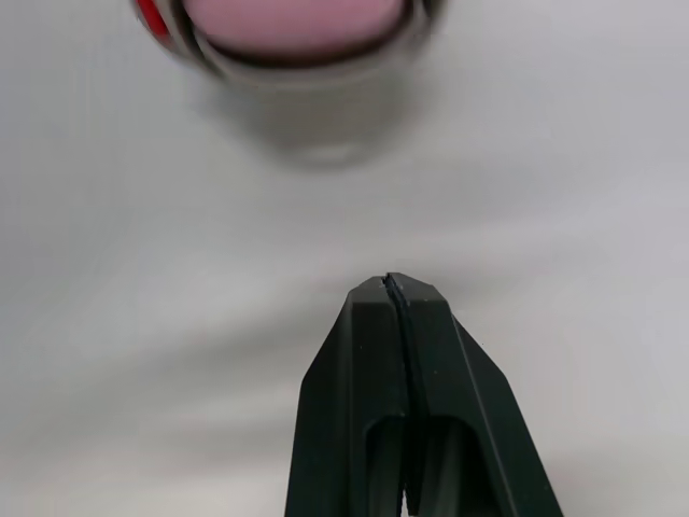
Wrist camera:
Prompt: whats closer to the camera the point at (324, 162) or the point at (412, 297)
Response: The point at (412, 297)

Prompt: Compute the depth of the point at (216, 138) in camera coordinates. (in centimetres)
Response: Roughly 13.1cm

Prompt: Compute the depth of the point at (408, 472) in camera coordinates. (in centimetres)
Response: Roughly 6.3cm

